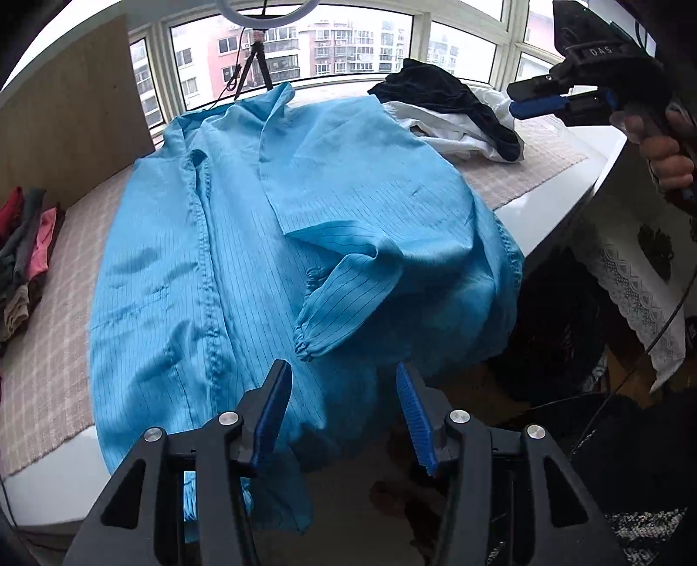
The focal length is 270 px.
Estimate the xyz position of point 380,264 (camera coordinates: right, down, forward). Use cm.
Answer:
(1.8, -1.6, 14.4)

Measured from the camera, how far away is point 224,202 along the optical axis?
244mm

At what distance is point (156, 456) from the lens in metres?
0.05

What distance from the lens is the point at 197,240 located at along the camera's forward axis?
0.660 ft

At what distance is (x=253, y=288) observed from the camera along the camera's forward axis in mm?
187

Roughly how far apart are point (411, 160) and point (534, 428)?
0.31m

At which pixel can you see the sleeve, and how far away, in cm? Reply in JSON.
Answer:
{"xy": [349, 282], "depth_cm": 14.7}

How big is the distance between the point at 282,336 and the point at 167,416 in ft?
0.31

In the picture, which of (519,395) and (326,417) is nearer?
(326,417)

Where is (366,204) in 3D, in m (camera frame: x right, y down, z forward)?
(0.020, -0.087, 0.253)

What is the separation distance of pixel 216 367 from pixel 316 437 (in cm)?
7.3

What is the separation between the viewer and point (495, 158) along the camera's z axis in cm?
37.6

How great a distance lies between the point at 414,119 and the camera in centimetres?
39.6

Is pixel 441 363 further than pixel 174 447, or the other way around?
pixel 441 363

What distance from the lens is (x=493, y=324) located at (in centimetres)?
20.4

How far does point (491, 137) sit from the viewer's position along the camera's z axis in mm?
356

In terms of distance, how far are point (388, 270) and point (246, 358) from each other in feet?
0.34

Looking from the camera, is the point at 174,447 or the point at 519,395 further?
the point at 519,395
